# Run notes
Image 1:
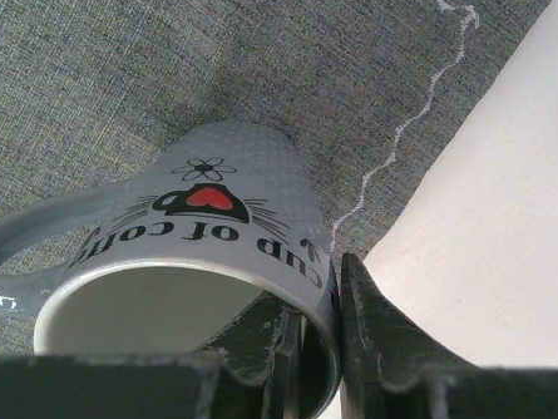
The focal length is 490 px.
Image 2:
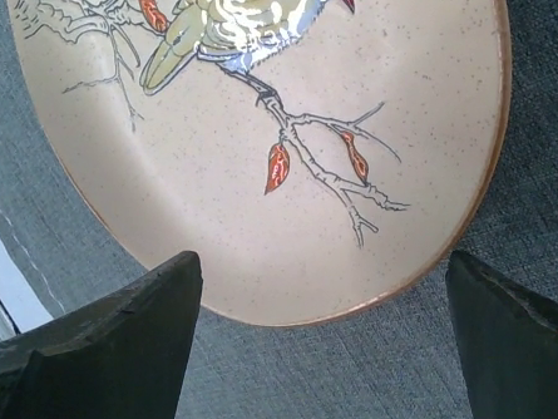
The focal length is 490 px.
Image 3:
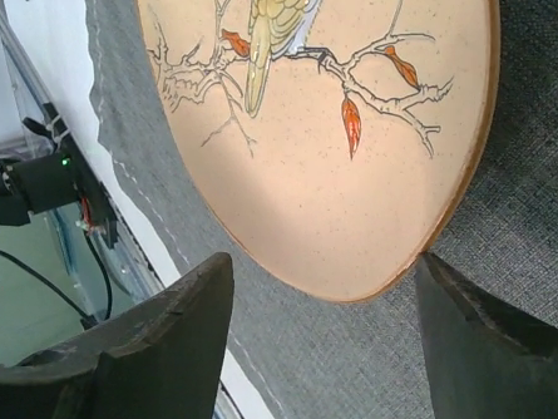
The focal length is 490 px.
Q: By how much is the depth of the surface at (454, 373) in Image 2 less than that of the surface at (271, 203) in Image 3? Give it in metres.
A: 0.056
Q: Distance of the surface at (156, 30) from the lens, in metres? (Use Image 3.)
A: 0.253
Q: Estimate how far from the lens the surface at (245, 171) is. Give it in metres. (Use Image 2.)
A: 0.190
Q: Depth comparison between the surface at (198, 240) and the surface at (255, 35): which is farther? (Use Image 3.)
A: surface at (198, 240)
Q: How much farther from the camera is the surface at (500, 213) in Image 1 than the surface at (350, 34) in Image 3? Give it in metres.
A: 0.040
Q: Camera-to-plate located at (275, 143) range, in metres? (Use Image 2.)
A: 0.176
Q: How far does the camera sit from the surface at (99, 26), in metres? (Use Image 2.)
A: 0.205
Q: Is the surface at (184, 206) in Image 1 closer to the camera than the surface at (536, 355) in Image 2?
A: no
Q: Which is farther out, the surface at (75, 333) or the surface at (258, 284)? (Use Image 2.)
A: surface at (258, 284)
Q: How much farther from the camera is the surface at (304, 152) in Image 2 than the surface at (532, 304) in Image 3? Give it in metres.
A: 0.023
